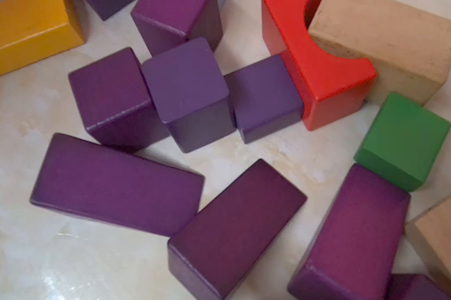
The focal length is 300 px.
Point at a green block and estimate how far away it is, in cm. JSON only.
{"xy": [405, 138], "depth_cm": 12.7}
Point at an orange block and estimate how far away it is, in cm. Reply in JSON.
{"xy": [332, 81], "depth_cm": 12.2}
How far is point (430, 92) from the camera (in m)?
0.125
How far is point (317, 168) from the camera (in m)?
0.141
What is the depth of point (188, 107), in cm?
11.7
